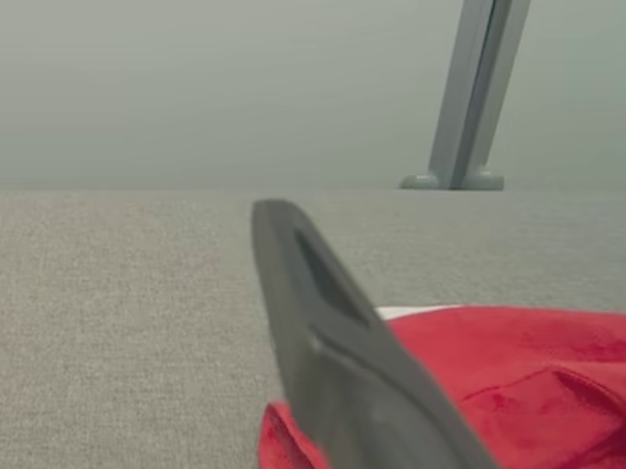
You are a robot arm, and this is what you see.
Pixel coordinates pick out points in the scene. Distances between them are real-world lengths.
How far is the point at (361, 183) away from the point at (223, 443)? 569 millimetres.
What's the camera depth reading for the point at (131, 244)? 414 millimetres.
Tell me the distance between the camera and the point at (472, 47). 787 millimetres.
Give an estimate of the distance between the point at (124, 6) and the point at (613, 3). 475 millimetres.
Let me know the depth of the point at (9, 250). 393 millimetres.
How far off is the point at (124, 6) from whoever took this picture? 678 millimetres.
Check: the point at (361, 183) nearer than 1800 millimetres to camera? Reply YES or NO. YES.
